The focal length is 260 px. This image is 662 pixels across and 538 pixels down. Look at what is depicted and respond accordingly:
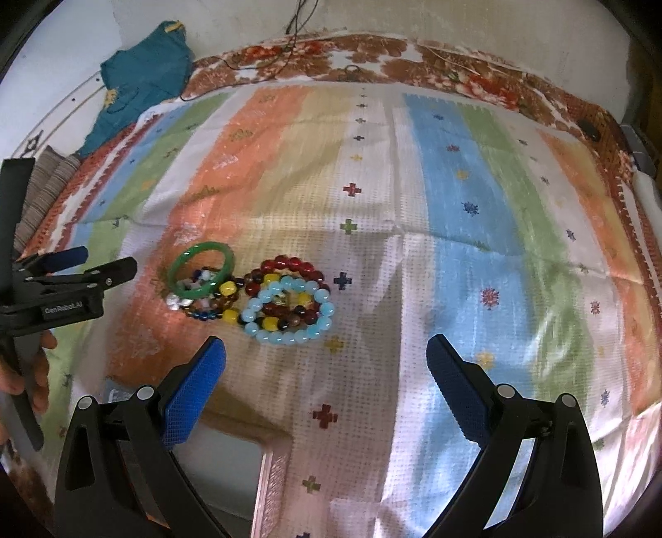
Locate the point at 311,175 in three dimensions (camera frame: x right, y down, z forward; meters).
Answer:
(-0.022, -0.113, 0.290)

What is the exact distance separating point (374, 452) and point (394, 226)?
201 mm

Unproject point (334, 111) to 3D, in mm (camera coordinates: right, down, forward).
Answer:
(7, -270, 374)

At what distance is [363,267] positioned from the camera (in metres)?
0.226

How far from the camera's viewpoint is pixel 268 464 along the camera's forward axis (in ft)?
0.346

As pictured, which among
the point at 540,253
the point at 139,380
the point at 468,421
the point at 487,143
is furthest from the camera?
the point at 487,143

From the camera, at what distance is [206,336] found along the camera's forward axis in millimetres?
208

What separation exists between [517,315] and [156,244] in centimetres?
40.8

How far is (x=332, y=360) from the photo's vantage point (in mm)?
191

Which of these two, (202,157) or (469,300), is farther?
(202,157)

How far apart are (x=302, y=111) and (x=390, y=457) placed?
0.480 metres

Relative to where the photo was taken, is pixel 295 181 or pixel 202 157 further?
pixel 202 157

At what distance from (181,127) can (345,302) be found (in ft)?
1.628

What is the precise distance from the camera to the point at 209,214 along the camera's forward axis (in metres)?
0.275

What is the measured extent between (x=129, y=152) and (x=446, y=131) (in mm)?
658

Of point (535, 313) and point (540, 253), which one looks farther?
point (540, 253)

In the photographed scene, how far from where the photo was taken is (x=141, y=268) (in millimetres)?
243

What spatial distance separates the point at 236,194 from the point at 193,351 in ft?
0.620

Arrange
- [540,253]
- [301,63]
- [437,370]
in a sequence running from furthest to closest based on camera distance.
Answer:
1. [301,63]
2. [540,253]
3. [437,370]

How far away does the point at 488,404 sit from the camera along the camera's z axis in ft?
0.201

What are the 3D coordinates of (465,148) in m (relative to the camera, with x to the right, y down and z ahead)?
(0.208, -0.187, 0.319)

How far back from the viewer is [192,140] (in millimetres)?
365

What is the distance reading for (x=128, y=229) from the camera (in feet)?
0.889
